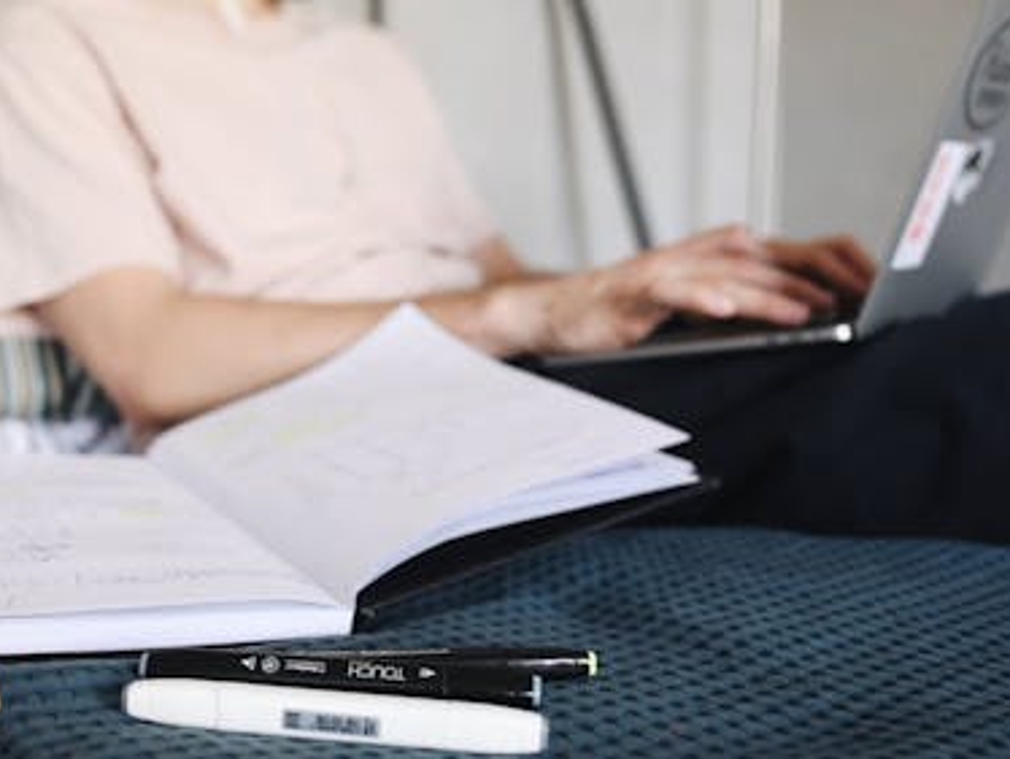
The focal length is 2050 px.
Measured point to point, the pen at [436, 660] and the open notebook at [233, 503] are 0.20 m apart.
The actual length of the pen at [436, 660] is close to 0.16 m.
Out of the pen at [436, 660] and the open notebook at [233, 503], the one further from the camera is the open notebook.
